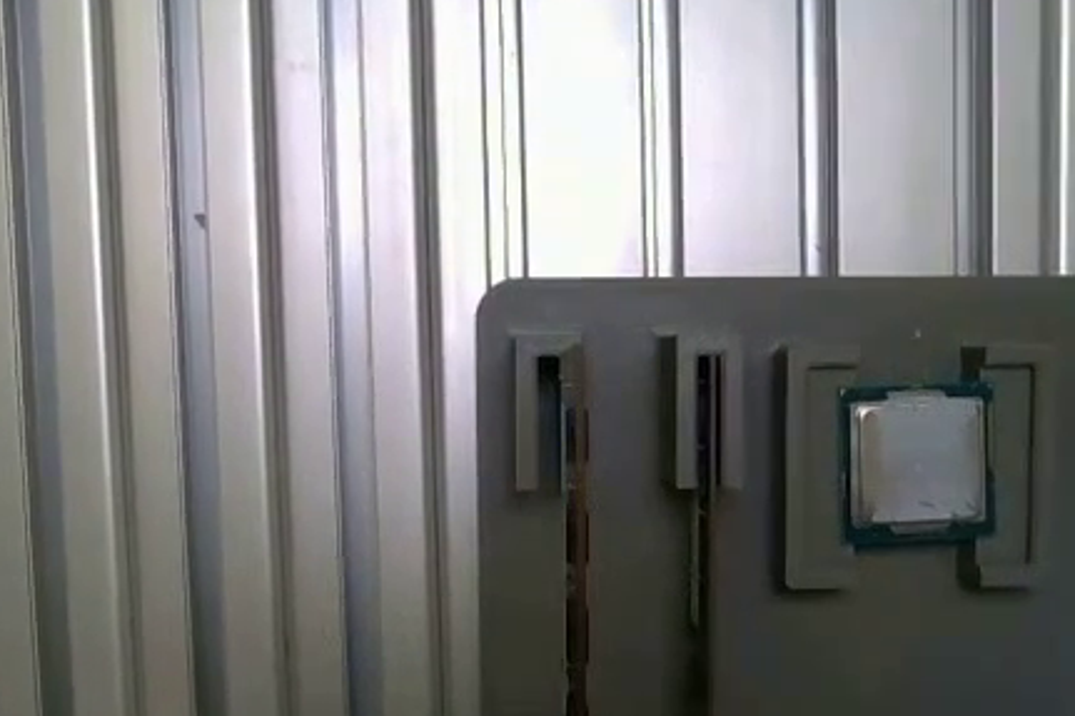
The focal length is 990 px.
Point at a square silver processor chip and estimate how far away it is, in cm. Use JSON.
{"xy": [919, 462], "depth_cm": 23.1}
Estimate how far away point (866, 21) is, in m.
0.243
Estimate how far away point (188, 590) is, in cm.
24.9
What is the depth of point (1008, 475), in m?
0.234
